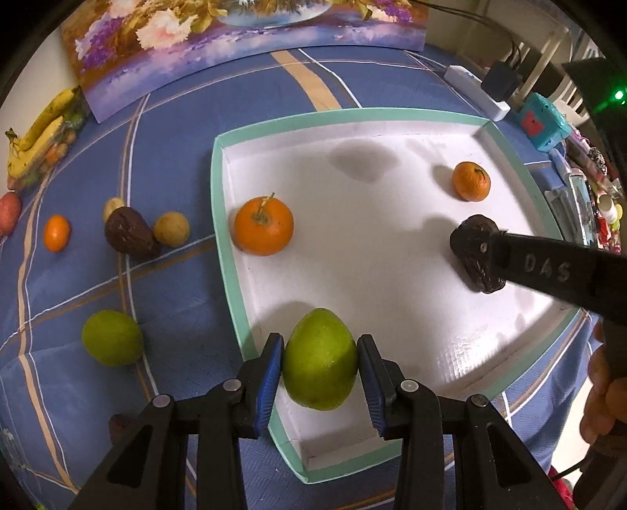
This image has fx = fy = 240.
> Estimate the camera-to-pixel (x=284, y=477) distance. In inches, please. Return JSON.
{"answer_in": 4.4}
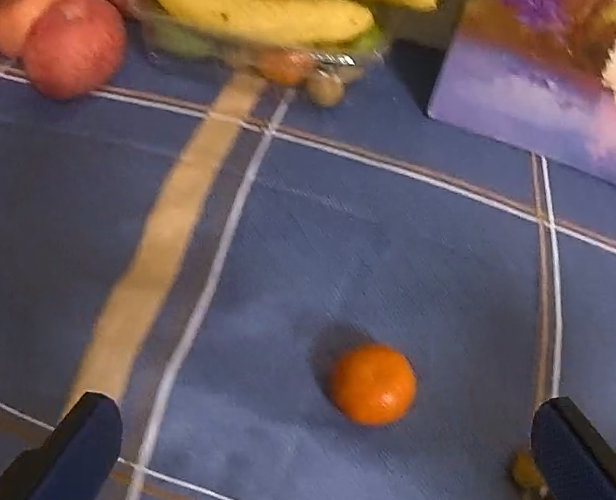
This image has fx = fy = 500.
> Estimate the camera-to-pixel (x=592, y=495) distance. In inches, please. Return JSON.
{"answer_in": 2.9}
